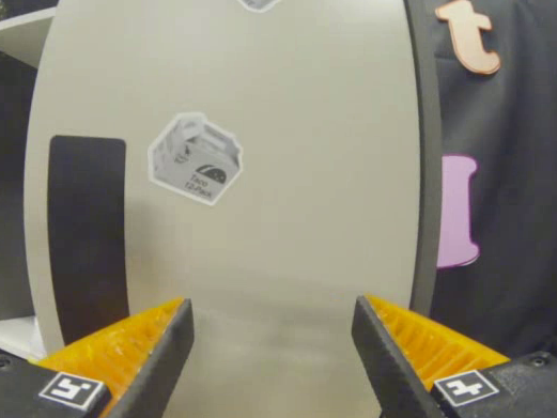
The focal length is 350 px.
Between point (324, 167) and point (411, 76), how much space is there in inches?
4.26

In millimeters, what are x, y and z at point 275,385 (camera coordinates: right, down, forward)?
(-1, 157, 235)

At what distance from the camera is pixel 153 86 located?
20.6cm

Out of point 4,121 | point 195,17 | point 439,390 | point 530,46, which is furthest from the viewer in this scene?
point 530,46

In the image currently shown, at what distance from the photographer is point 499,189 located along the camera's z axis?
744mm

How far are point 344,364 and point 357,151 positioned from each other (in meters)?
0.183

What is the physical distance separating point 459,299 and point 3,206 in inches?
38.25

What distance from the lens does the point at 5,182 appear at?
1.218 ft

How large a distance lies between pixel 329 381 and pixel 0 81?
21.59 inches

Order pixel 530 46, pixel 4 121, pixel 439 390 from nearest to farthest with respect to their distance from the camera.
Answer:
pixel 439 390 → pixel 4 121 → pixel 530 46

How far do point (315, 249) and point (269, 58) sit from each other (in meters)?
0.152

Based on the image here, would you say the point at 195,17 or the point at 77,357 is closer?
the point at 77,357

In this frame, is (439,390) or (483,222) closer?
(439,390)

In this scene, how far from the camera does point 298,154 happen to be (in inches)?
8.75

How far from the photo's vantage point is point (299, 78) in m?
0.218

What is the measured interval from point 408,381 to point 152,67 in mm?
241

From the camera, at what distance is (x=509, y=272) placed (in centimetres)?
74.9

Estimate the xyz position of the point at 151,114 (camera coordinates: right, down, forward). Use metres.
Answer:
(-0.084, -0.069, 0.207)

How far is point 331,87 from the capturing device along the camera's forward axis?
22.2cm

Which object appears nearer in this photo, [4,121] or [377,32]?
[377,32]

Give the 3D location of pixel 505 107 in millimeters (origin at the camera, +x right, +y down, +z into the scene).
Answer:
(613, -284, 733)

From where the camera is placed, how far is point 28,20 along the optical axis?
10.06 inches

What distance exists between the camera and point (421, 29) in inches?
9.01
